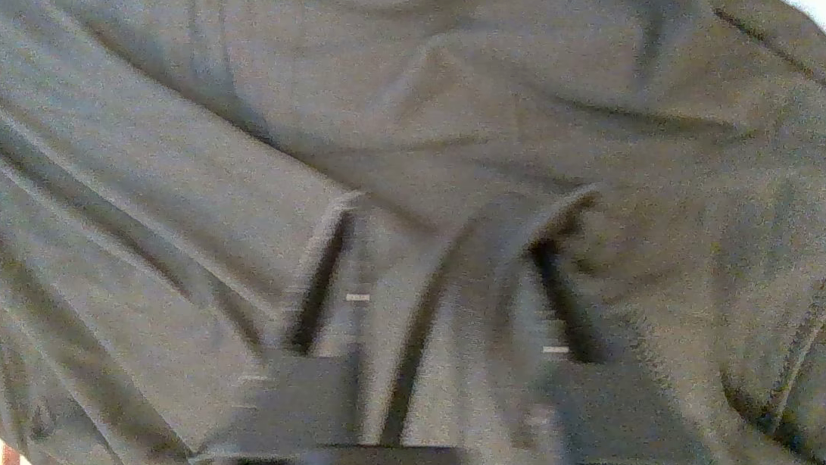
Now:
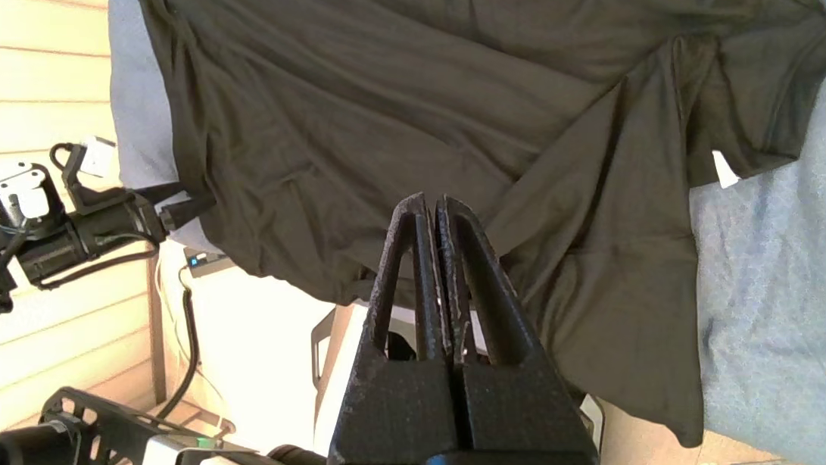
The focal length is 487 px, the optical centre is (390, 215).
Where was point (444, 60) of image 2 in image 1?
[176, 146]
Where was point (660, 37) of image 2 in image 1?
[542, 154]
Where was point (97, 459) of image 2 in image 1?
out of view
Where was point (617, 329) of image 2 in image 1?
out of view
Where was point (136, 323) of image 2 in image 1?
out of view
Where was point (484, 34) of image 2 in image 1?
[242, 107]
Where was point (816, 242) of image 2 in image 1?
out of view
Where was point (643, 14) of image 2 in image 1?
[510, 102]
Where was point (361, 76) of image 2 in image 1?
[64, 157]
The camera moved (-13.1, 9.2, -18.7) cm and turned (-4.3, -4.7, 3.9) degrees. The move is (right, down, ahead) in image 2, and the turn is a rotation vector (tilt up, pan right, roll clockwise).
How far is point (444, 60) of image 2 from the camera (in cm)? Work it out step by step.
Same point in image 1: (176, 146)
Lens distortion: small
With the camera's turn undone = (176, 146) rotated by (4.3, 4.7, -3.9) degrees = (215, 124)
Shift in x = 215 - 444 = -229 px
Pixels from centre = 215 - 390 = -175 px
Depth = (focal length · move right - pixels from centre · move ahead) / shift = (487 · (-13.1) - (-175) · (-18.7)) / (-229) = (-6379.7 - 3272.5) / (-229) = -9652.2 / (-229) = 42.1 cm
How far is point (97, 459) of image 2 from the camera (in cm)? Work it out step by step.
Same point in image 1: out of view, so can't triangulate
Estimated depth ≈ 64.4 cm
